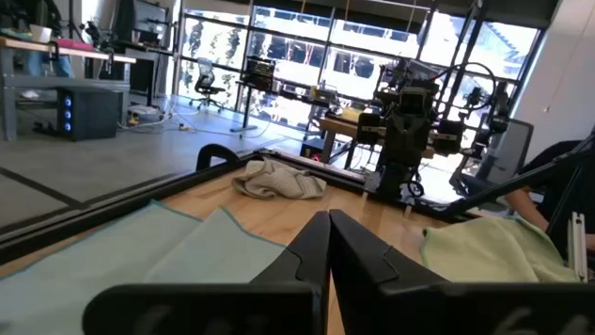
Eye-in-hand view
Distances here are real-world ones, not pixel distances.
**Question:** how far away is the spot at 51,95 from the spot at 314,61
**Answer:** 3.28 meters

**Question:** What is the distance between the camera and the spot at 151,143?
**Answer:** 3.32 meters

**Question:** Tell me the distance from the viewpoint to the spot at 314,61.
**Answer:** 4.65 meters

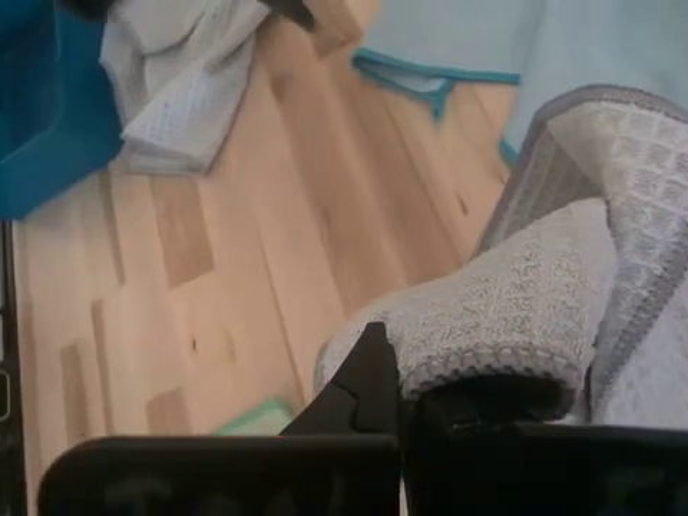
**Question:** how far away is the spot at 188,457 from the spot at 306,33
**Answer:** 0.38 meters

**Question:** What is the distance between the camera and the spot at 37,406?
**Answer:** 0.39 meters

**Question:** Tell me the distance from the viewpoint to the spot at 558,384.
**Answer:** 0.08 meters

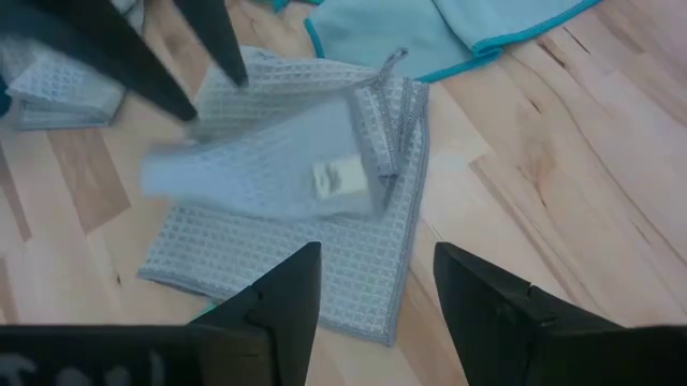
**Question:** how far away is the spot at 210,271 from the spot at 251,191
**Answer:** 0.07 meters

**Question:** What is the distance between the camera and the spot at 210,271?
**Answer:** 0.26 meters

**Question:** Tell me the distance from the viewpoint to the spot at 564,210.
**Answer:** 0.23 meters

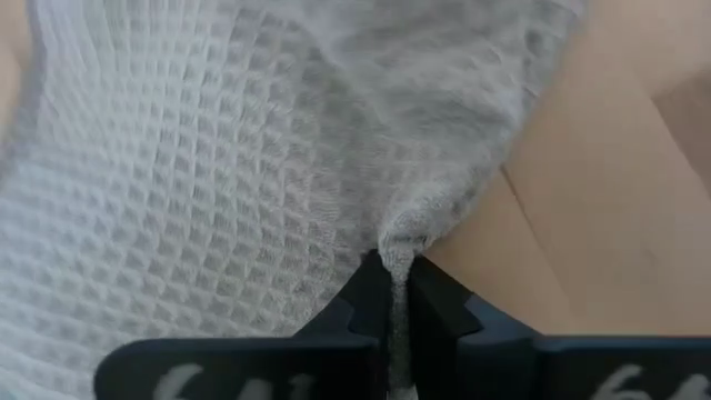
**Question:** how far away is the spot at 384,61 from the spot at 490,236
**Answer:** 0.06 meters

**Question:** What is the distance between the camera and the spot at 361,195?
**Answer:** 0.11 meters

**Question:** Tell me the distance from the viewpoint to the spot at 261,139.
**Answer:** 0.11 meters

